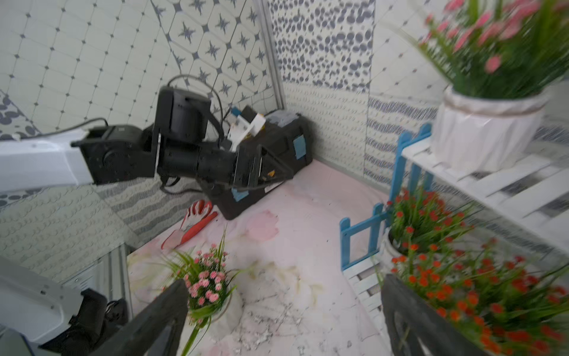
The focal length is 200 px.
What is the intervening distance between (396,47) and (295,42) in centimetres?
32.8

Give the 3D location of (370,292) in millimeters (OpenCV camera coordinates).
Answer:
(182, 224, 405)

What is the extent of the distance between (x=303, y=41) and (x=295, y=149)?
0.316m

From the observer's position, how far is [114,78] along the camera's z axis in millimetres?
509

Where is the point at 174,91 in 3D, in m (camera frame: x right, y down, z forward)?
(-0.140, -0.101, 0.261)

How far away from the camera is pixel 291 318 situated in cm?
41.2

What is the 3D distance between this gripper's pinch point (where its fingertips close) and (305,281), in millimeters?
413

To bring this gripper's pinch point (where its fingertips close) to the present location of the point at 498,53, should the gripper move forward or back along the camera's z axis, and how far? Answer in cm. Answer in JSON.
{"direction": "forward", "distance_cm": 7.7}

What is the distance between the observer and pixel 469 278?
257 millimetres

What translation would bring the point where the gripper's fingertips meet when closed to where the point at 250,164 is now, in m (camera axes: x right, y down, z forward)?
(-0.049, -0.065, 0.216)

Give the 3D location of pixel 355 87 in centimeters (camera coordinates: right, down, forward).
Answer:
(20.7, -22.9, 55.9)

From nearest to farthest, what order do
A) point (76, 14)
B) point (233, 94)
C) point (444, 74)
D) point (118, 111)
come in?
point (444, 74) → point (76, 14) → point (118, 111) → point (233, 94)

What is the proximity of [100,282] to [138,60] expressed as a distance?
0.588 meters

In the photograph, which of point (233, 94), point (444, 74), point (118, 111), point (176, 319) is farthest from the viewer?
point (233, 94)

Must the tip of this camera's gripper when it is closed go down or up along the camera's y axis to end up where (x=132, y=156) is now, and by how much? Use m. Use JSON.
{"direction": "up", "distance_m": 0.072}

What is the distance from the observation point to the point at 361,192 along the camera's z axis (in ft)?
2.073

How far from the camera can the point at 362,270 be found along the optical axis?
0.440 m

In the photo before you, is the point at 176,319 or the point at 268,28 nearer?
the point at 176,319

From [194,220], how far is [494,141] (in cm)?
71.1

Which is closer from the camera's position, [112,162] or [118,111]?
[112,162]

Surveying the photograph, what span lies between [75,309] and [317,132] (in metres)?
0.758

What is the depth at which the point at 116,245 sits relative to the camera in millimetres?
656

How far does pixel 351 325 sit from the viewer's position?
0.384 metres

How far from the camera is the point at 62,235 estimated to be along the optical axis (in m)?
0.559

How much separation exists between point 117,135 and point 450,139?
1.388 ft

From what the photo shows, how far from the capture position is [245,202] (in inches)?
25.52

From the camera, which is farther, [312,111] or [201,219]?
[312,111]
